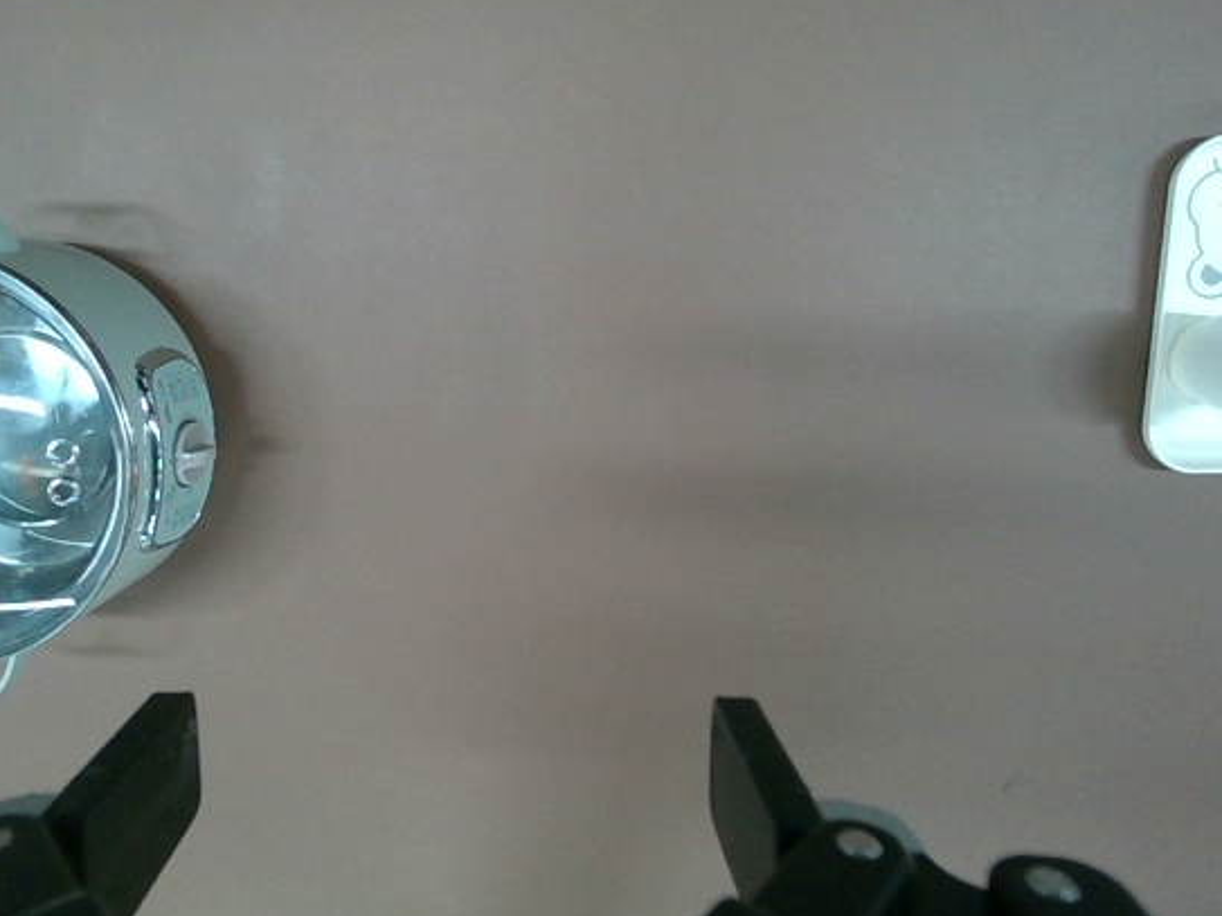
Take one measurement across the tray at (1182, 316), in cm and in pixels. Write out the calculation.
Actual size ≈ 20.9 cm
Opposite edges: (1181, 156), (1181, 473)
Size in pixels = 473 - 156 = 317 px
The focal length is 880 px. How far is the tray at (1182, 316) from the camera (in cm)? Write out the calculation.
Depth = focal length · actual size / size in pixels = 880 · 20.9 / 317 = 58.0 cm
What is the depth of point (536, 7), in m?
0.561
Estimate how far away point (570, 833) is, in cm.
64.8
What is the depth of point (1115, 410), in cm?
58.9
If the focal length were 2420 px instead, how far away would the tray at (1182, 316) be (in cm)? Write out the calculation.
Depth = focal length · actual size / size in pixels = 2420 · 20.9 / 317 = 159.6 cm
